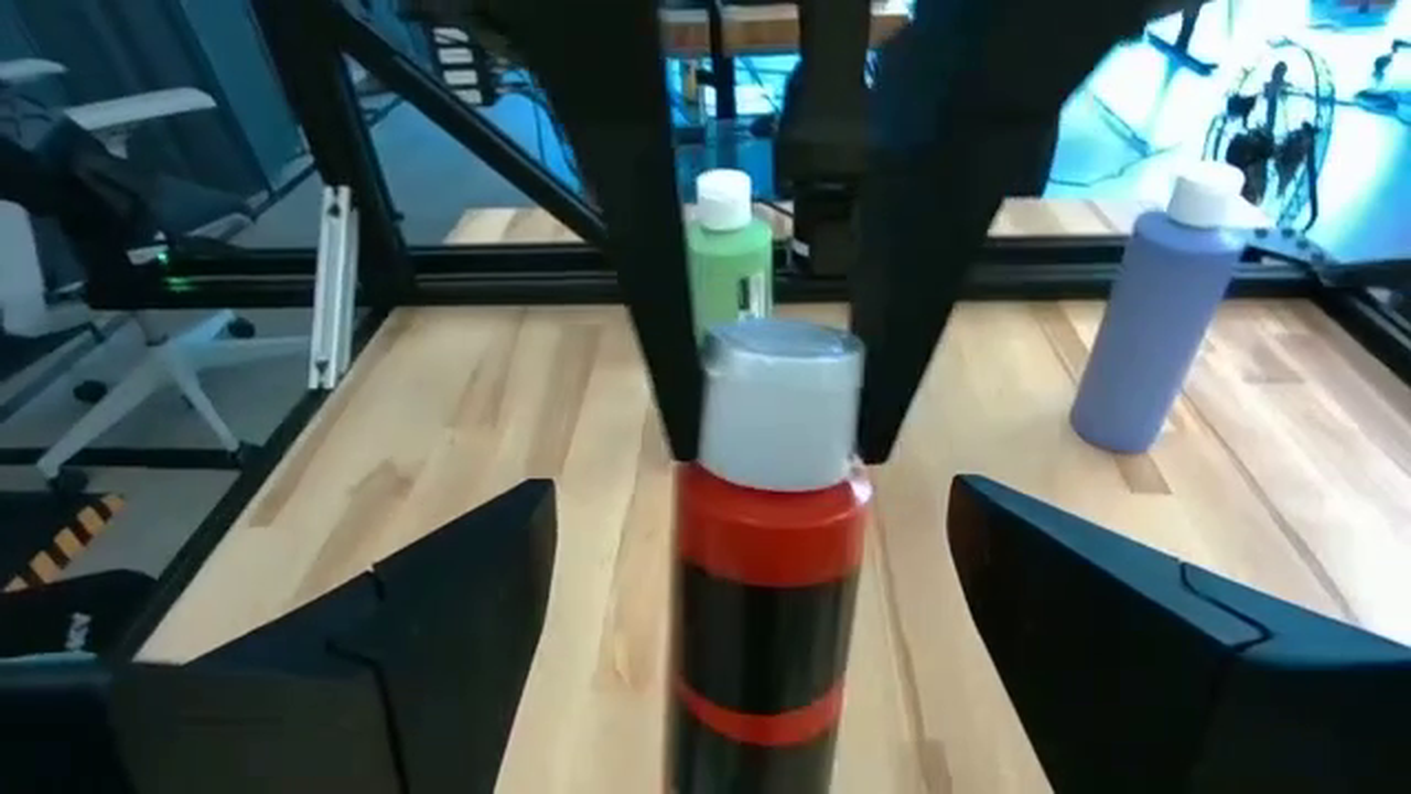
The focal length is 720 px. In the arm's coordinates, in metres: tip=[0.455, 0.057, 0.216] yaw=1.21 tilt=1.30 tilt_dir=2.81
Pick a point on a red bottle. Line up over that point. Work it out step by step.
Red bottle: at (768, 585)
Where the gripper would land: (771, 511)
Gap right in the image ≈ -0.001 m
Gap up in the image ≈ -0.007 m
Image right, in the arm's axes = (cos(yaw), sin(yaw)) = (cos(1.21), sin(1.21)) = (0.353, 0.936)
Image up, in the arm's axes = (-sin(yaw), cos(yaw)) = (-0.936, 0.353)
Move = gap right · image right + gap up · image up = -0.001 · (0.353, 0.936) + (-0.007) · (-0.936, 0.353) = (0.006, -0.003) m
New position = tip + move = (0.455, 0.057) + (0.006, -0.003) = (0.461, 0.054) m
Distance to move = √(0.006² + (-0.003)²) = 0.007 m
Lined up to begin with (within 0.02 m)? 0.007 < 0.02, so yes
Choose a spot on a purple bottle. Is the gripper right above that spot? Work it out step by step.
Purple bottle: at (1160, 309)
Where the gripper would land: (771, 511)
Gap right in the image ≈ 0.216 m
Gap up in the image ≈ 0.247 m
Image right, in the arm's axes = (cos(yaw), sin(yaw)) = (cos(1.21), sin(1.21)) = (0.353, 0.936)
Image up, in the arm's axes = (-sin(yaw), cos(yaw)) = (-0.936, 0.353)
Move = gap right · image right + gap up · image up = 0.216 · (0.353, 0.936) + 0.247 · (-0.936, 0.353) = (-0.155, 0.289) m
New position = tip + move = (0.455, 0.057) + (-0.155, 0.289) = (0.300, 0.346) m
Distance to move = √((-0.155)² + 0.289²) = 0.328 m
Lined up (within 0.02 m)? 0.328 ≥ 0.02, so no
